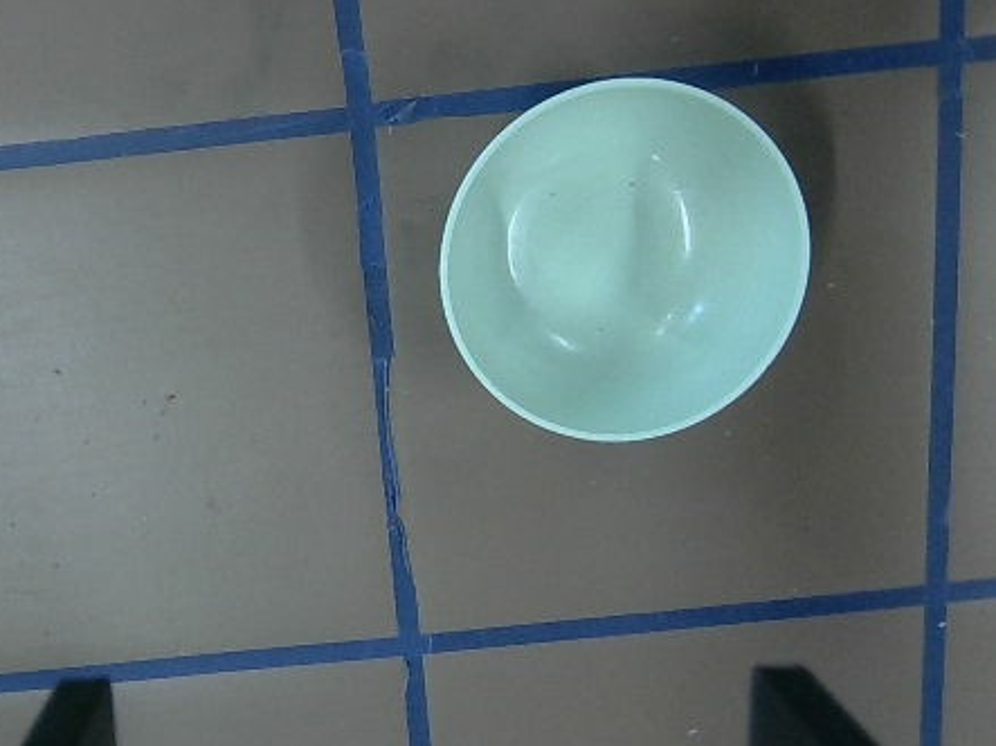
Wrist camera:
1. Operator question: how far should I jog the arm left/right and up/down to center on the green bowl located at 626,252, in m? A rough figure will do.
0.10 m right and 0.05 m up
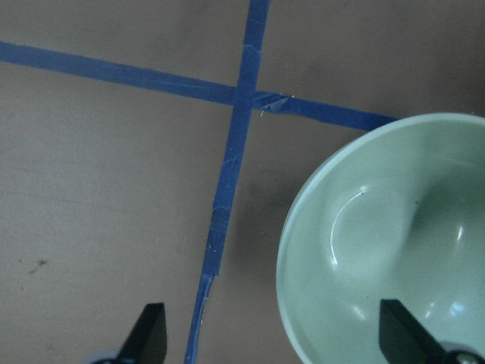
2. Operator question: how far should I jog the arm left/right and up/down to center on the green bowl located at 384,223, in m? A rough figure will do.
0.07 m right and 0.03 m up
